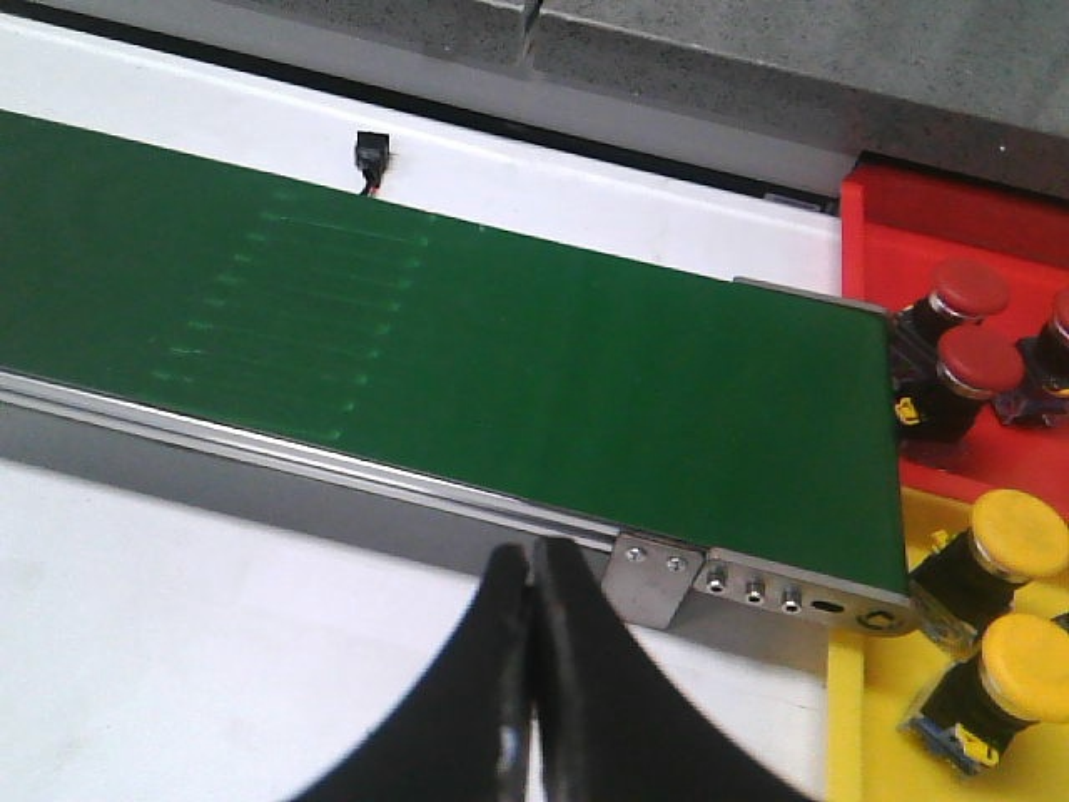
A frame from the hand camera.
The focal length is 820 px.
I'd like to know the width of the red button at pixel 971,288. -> Approximately 36mm.
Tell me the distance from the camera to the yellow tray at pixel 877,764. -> That's 330mm.
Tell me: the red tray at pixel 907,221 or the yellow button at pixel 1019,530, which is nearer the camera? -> The yellow button is closer to the camera.
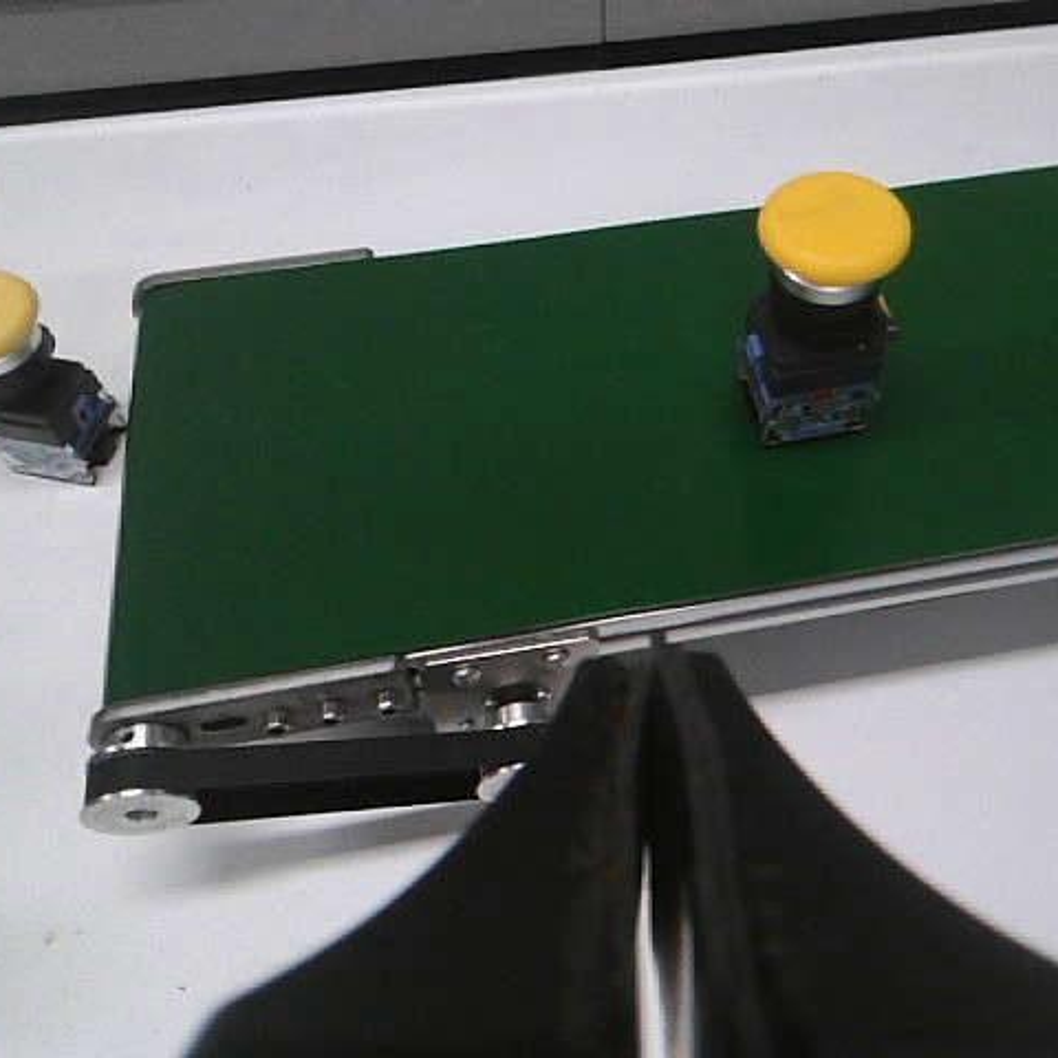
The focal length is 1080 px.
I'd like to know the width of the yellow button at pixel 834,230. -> Approximately 39mm.
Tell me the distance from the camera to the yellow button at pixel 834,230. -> That's 278mm.
